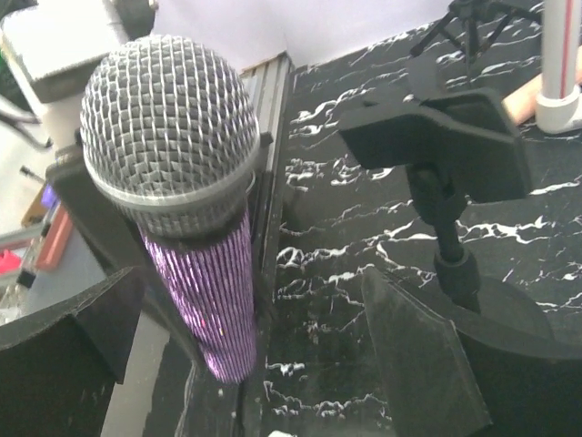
depth reading for the spot at pixel <286, 203> (mm): 539
greater camera distance (the spot at pixel <130, 125>, the spot at pixel <183, 340>): spot at pixel <183, 340>
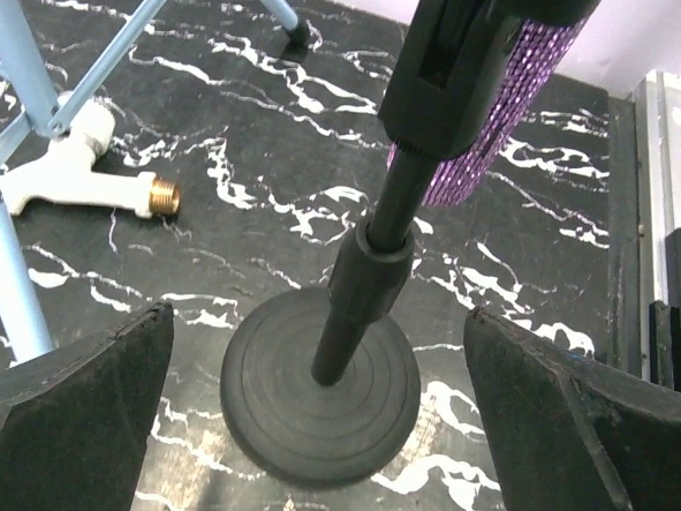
depth reading for the spot at pixel <43, 219> (mm): 302
greater camera distance (the spot at pixel <40, 2>, the spot at pixel <524, 346>): spot at pixel <40, 2>
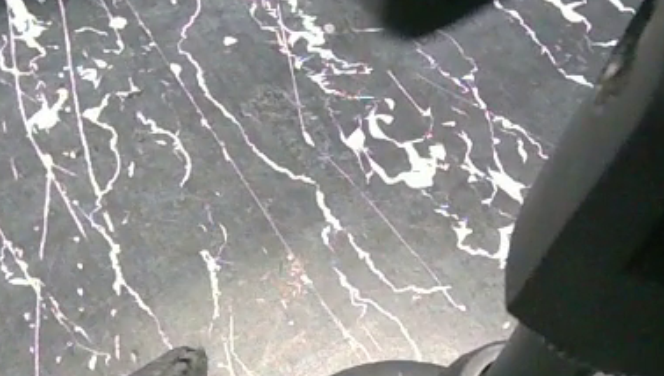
depth reading for the spot at pixel <173, 246> (mm): 290
greater camera distance (the spot at pixel <74, 229>, the spot at pixel <185, 16>): spot at pixel <185, 16>
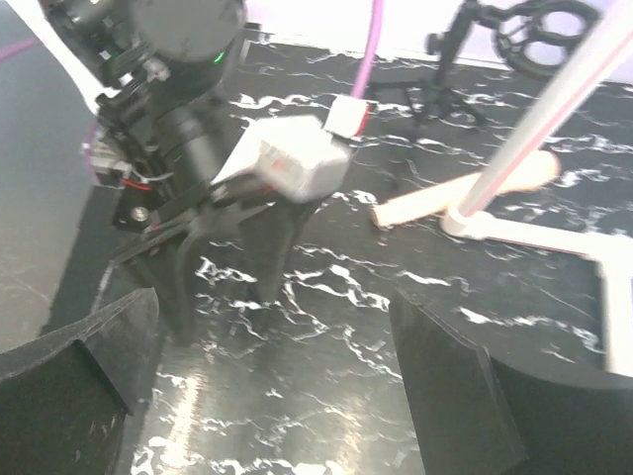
depth reading for the spot at pixel <524, 299> (mm): 522
greater camera distance (the spot at pixel <451, 113>, the spot at pixel <188, 432>): spot at pixel <451, 113>
